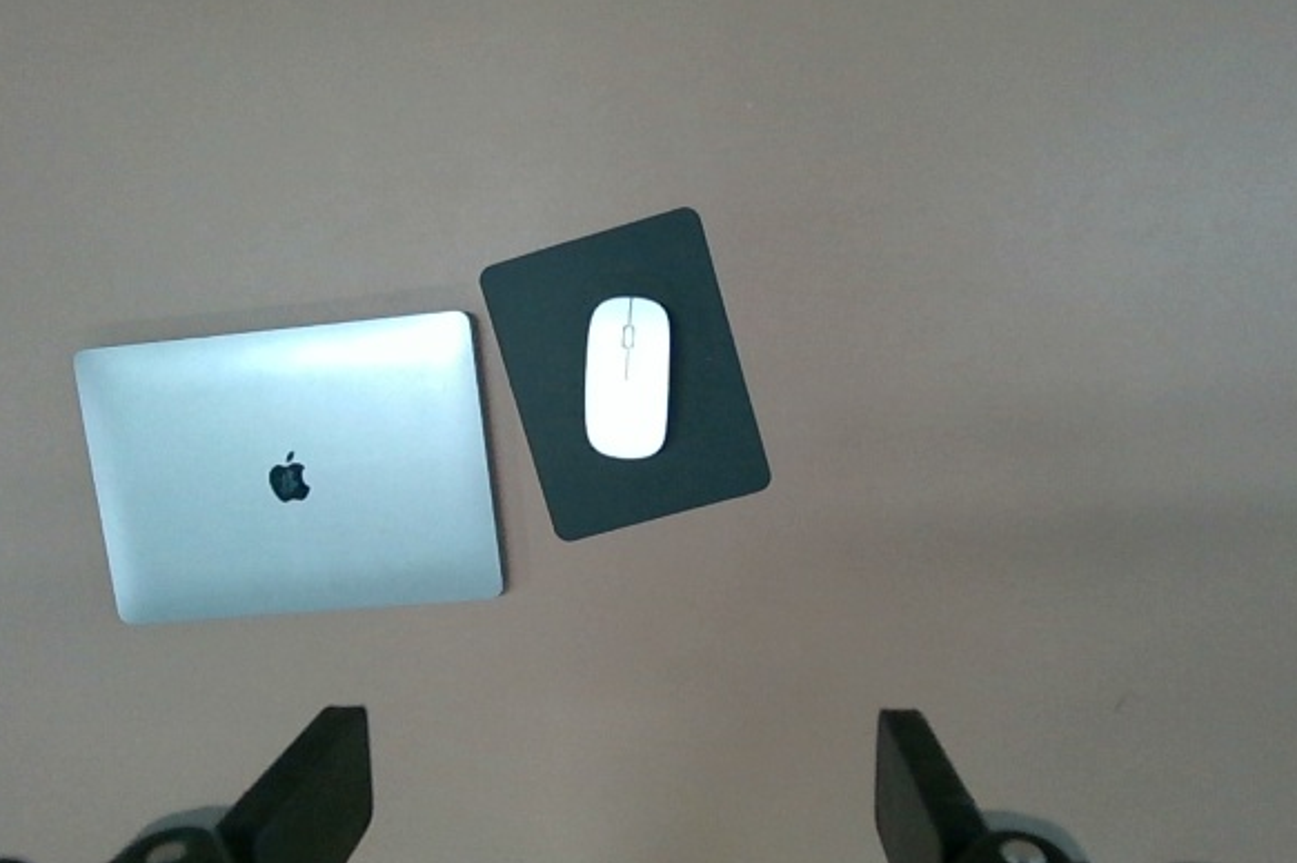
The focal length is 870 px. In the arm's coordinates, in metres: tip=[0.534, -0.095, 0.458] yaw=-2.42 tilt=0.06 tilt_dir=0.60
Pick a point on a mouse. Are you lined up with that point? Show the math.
Mouse: pixel (628, 377)
Spot straight below the gripper: (701, 461)
Gap right in the picture: about -0.049 m
Gap up in the picture: about 0.063 m
Picture right, in the arm's axes = (cos(yaw), sin(yaw)) = (cos(-2.42), sin(-2.42)) = (-0.751, -0.661)
Picture up, in the arm's axes = (-sin(yaw), cos(yaw)) = (0.661, -0.751)
Move = gap right * picture right + gap up * picture up = -0.049 * (-0.751, -0.661) + 0.063 * (0.661, -0.751) = (0.078, -0.015) m
Target = tip + move = (0.534, -0.095) + (0.078, -0.015) = (0.612, -0.110) m
Distance to move = sqrt(0.078^2 + (-0.015)^2) = 0.079 m
Lined up (within 0.02 m)? 0.079 >= 0.02, so no
